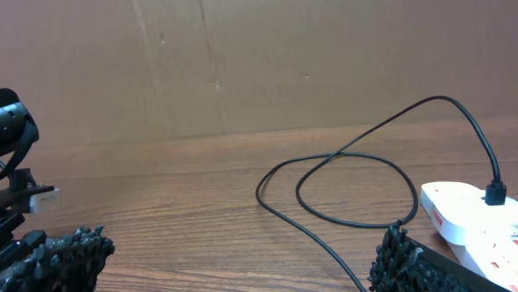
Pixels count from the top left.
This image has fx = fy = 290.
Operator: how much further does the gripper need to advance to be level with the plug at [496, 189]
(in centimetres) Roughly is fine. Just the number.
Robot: 16
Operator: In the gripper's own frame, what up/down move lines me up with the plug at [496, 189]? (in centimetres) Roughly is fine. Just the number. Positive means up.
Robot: -8
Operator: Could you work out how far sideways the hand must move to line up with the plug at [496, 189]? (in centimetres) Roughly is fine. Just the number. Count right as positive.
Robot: 24
